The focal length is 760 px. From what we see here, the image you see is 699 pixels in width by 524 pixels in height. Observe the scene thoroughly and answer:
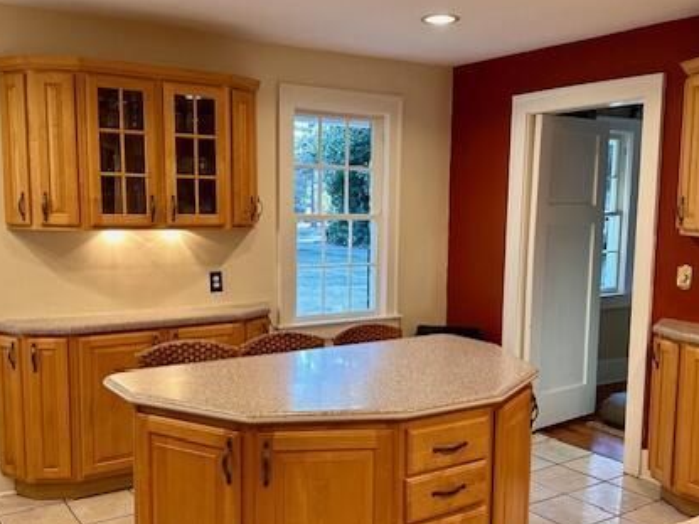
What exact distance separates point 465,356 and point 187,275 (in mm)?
1963

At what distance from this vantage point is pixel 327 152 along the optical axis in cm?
498

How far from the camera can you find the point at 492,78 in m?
5.09

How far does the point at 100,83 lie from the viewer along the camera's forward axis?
3767mm

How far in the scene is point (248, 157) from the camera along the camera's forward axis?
169 inches

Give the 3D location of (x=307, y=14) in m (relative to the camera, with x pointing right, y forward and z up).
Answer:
(-0.21, 3.92, 1.25)

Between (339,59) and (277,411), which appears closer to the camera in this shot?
(277,411)

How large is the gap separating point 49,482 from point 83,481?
0.54 feet

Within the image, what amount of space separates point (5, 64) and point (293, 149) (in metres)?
1.70

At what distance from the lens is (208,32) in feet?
14.2

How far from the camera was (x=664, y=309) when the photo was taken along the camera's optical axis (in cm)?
409

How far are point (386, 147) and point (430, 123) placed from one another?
1.32 feet

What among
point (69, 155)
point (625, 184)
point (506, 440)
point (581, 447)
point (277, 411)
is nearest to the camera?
point (277, 411)

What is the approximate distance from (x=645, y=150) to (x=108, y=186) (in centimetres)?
282

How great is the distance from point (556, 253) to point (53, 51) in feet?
10.8

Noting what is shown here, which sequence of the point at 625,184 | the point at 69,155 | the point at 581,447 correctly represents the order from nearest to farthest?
the point at 69,155 → the point at 581,447 → the point at 625,184

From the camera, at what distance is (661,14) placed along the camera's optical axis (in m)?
3.88

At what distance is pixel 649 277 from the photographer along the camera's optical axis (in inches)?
163

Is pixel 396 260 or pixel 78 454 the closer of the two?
pixel 78 454

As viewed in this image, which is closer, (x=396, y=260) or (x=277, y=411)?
(x=277, y=411)

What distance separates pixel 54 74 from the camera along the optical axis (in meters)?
3.68

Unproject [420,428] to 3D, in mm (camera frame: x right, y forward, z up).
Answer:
(216, 2295, -509)

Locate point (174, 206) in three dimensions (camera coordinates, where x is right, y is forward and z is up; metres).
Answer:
(-0.92, 4.01, 0.29)
